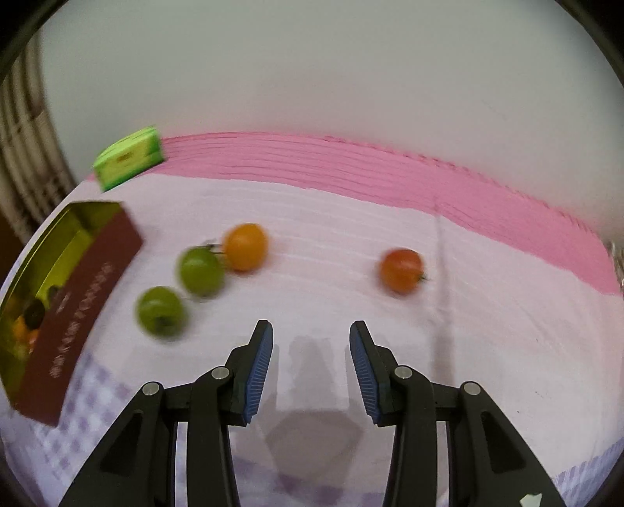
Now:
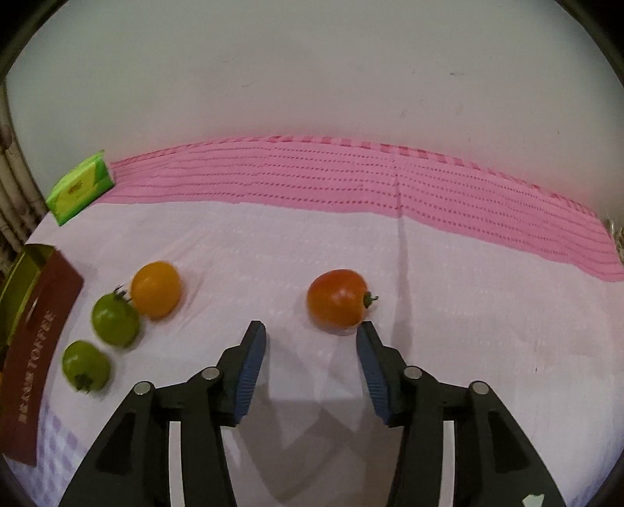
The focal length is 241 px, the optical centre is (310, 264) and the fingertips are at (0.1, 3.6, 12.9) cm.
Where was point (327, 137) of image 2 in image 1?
[371, 142]
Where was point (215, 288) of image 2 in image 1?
[296, 252]
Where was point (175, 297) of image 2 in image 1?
[262, 255]
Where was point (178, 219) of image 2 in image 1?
[249, 195]
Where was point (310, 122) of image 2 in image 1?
[358, 129]
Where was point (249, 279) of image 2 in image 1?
[326, 247]
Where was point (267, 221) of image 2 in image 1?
[335, 206]
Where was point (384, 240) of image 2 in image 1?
[426, 231]
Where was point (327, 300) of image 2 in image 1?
[393, 269]
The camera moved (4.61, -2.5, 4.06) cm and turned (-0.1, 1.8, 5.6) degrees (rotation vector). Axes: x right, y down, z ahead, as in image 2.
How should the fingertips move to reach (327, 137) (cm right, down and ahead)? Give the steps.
Same point in image 1: (371, 142)
Lens distortion: too large to triangulate
Estimated depth ≈ 28.9 cm
Right of the camera ≈ 2.2 cm
Down from the camera ≈ -17.1 cm
Offset = (right, down, depth) - fingertips = (2.2, -17.1, 28.9) - (0.1, 3.6, 12.9) = (2.1, -20.7, 16.0) cm
Is that point where the fingertips would close? no
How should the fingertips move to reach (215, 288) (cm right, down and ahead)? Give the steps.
Same point in image 1: (296, 252)
Lens distortion: too large to triangulate
Estimated depth ≈ 15.4 cm
Right of the camera ≈ -6.5 cm
Down from the camera ≈ 1.6 cm
Offset = (right, down, depth) - fingertips = (-6.5, 1.6, 15.4) - (0.1, 3.6, 12.9) = (-6.6, -2.0, 2.5) cm
Is that point where the fingertips would close? no
